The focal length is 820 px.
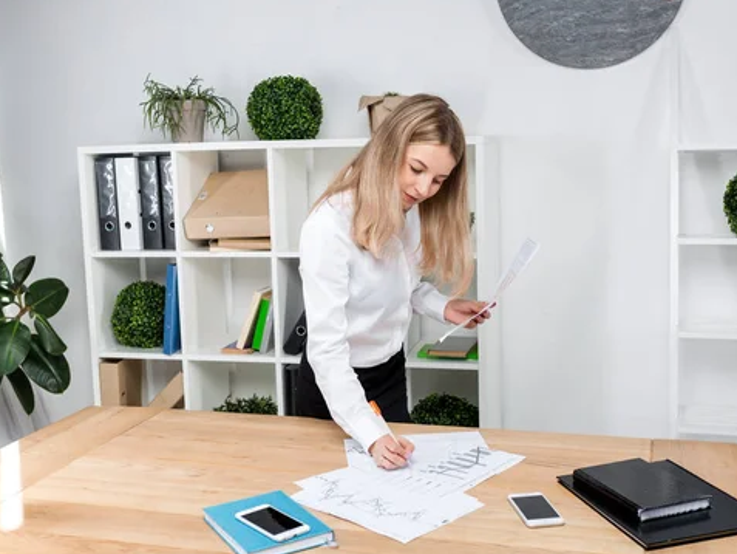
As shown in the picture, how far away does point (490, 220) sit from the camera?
277 cm

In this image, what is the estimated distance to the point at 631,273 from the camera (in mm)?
2800

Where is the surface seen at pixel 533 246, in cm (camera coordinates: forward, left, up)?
(168, -34, 6)

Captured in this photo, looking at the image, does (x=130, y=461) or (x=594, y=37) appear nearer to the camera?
(x=130, y=461)

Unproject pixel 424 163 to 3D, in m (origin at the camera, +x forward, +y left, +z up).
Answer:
(1.74, -0.12, 0.24)

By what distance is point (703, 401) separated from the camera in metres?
2.77

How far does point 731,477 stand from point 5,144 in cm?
296

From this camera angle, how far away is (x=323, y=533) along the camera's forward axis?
1262 millimetres

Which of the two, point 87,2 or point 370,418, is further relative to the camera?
point 87,2

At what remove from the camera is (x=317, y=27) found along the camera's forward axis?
2971mm

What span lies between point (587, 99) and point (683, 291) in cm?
72

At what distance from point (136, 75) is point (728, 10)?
2130 millimetres

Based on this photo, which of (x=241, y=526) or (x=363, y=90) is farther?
(x=363, y=90)

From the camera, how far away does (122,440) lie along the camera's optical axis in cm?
177

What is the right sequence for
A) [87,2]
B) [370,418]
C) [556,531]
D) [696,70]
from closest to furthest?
[556,531], [370,418], [696,70], [87,2]

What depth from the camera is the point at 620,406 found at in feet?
9.44

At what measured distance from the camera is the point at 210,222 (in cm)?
280

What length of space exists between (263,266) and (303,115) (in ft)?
2.27

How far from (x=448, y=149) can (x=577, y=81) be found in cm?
119

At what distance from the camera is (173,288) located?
2933mm

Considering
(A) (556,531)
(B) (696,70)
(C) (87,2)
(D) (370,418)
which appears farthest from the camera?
(C) (87,2)

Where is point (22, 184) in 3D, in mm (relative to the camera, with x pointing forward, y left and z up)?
(3357, 1393, 371)

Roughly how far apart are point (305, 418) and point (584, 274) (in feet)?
4.47
